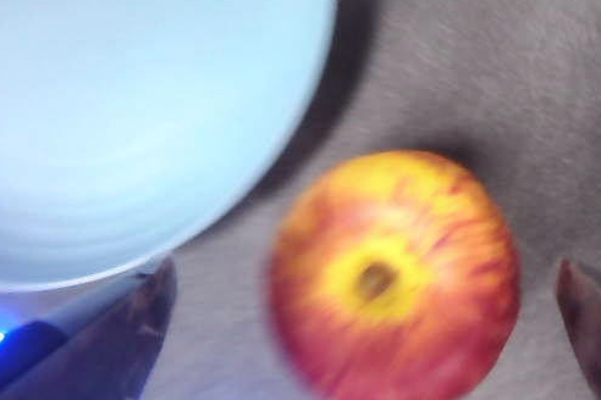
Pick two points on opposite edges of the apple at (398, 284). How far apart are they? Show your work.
True size ≈ 6.3 cm
Endpoints: (268, 284), (518, 284)
Apparent size = 518 - 268 = 250 px
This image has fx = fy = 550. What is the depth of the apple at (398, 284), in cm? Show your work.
Depth = focal length · true size / apparent size = 550 · 6.3 / 250 = 13.9 cm
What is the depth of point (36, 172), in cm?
20.0
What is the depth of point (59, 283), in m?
0.18
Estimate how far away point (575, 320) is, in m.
0.11
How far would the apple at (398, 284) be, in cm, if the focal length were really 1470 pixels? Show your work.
Depth = focal length · true size / apparent size = 1470 · 6.3 / 250 = 37.0 cm
